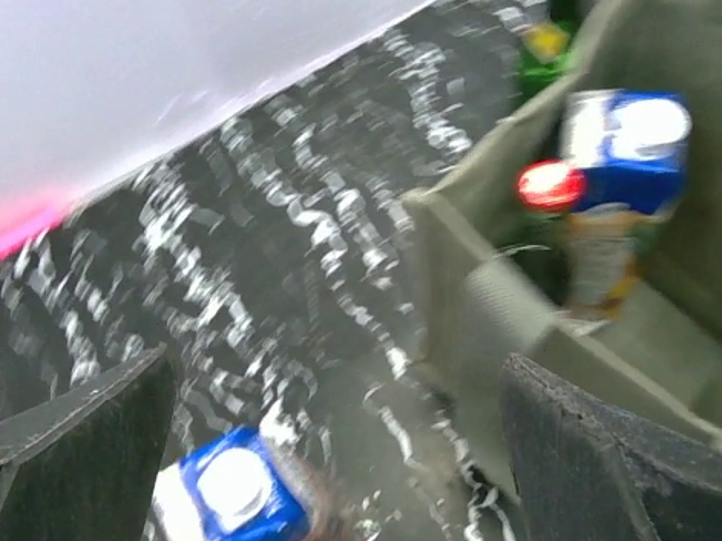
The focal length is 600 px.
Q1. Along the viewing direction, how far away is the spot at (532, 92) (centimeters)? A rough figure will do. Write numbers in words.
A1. Sixty-one centimetres

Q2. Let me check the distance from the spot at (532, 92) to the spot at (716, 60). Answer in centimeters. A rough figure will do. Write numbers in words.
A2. Twenty-six centimetres

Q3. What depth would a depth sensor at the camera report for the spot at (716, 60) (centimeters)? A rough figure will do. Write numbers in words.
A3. Thirty-five centimetres

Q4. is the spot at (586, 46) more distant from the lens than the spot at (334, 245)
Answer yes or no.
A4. No

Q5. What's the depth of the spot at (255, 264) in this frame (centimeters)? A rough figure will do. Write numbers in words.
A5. Sixty-two centimetres

